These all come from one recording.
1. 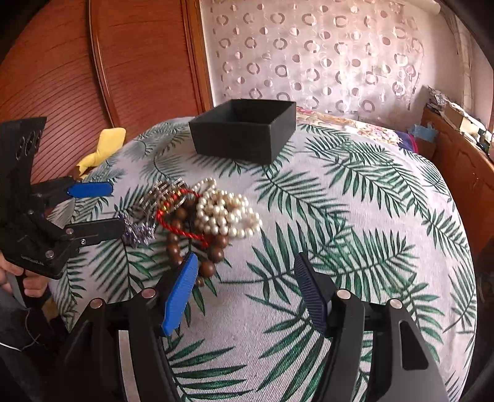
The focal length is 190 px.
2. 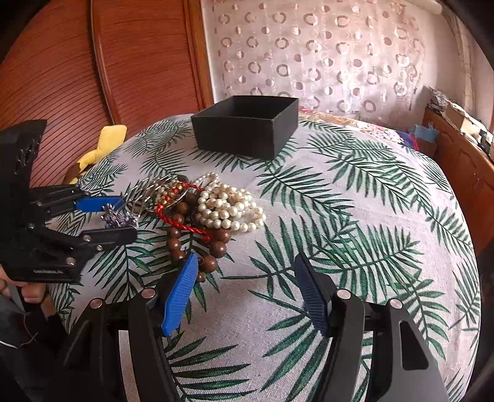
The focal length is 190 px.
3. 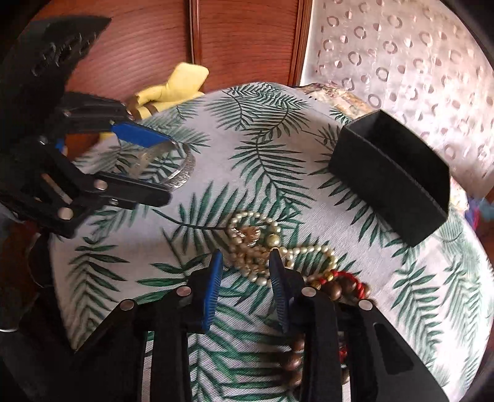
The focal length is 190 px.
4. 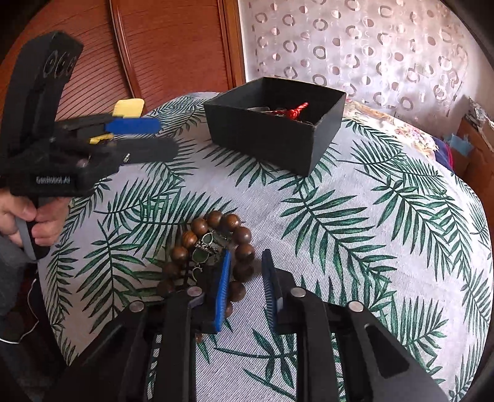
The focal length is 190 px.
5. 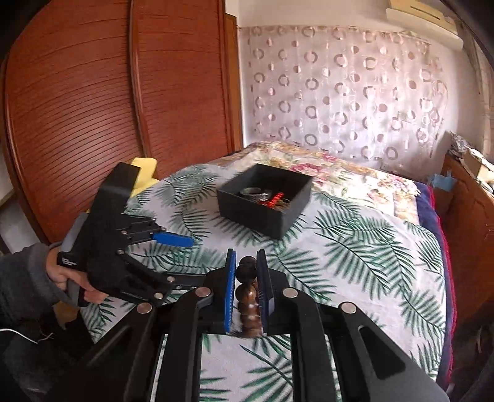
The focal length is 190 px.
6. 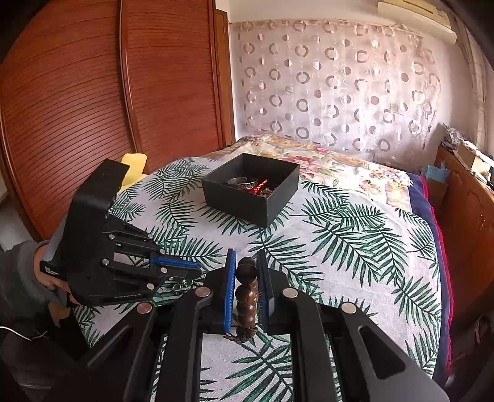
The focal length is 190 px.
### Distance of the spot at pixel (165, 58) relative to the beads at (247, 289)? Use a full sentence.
The real-world distance between the beads at (247, 289) and the spot at pixel (165, 58) is approximately 120.3 cm.

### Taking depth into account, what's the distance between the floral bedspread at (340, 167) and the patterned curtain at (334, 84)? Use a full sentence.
The direct distance between the floral bedspread at (340, 167) and the patterned curtain at (334, 84) works out to 109.7 cm.

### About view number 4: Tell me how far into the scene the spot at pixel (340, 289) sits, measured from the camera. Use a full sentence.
The camera is separated from the spot at pixel (340, 289) by 10.9 cm.

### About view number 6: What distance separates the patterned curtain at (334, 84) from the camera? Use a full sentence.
The depth of the patterned curtain at (334, 84) is 146.7 cm.

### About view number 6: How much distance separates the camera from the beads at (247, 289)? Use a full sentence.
From the look of it, the beads at (247, 289) are 11.4 cm from the camera.

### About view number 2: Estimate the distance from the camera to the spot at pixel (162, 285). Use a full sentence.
The spot at pixel (162, 285) sits 8.0 cm from the camera.

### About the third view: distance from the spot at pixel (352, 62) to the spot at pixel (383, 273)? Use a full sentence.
The estimated distance from the spot at pixel (383, 273) to the spot at pixel (352, 62) is 212.2 cm.

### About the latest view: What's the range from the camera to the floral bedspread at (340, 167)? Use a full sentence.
The floral bedspread at (340, 167) appears at a camera distance of 109.7 cm.

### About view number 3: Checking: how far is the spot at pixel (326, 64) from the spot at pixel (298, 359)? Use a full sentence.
The direct distance between the spot at pixel (326, 64) and the spot at pixel (298, 359) works out to 232.3 cm.

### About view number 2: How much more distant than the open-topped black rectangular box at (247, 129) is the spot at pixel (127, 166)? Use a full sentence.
With the open-topped black rectangular box at (247, 129) set to zero depth, the spot at pixel (127, 166) sits at 6.6 cm.

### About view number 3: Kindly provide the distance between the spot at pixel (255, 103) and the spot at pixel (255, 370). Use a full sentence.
The estimated distance from the spot at pixel (255, 370) to the spot at pixel (255, 103) is 33.6 cm.

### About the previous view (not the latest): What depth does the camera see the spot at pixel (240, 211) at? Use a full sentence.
The depth at the spot at pixel (240, 211) is 30.6 cm.

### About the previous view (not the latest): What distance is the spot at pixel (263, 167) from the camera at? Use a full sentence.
The spot at pixel (263, 167) sits 38.2 cm from the camera.

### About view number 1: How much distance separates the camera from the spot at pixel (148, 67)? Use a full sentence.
The distance between the lens and the spot at pixel (148, 67) is 74.4 cm.

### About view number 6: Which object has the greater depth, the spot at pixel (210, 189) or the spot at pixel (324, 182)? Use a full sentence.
Of the pair the spot at pixel (210, 189) and the spot at pixel (324, 182), the one farther out is the spot at pixel (324, 182).

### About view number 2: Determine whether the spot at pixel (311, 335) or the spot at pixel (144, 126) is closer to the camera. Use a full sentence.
Of the two, the spot at pixel (311, 335) and the spot at pixel (144, 126), the one nearest the camera is the spot at pixel (311, 335).

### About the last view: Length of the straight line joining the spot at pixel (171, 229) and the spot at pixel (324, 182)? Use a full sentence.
In the real scene, the spot at pixel (171, 229) and the spot at pixel (324, 182) are separated by 85.2 cm, point to point.

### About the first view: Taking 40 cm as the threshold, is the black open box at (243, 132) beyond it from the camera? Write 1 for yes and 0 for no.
0

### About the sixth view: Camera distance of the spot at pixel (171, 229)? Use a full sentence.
Relative to the camera, the spot at pixel (171, 229) sits at a depth of 30.0 cm.

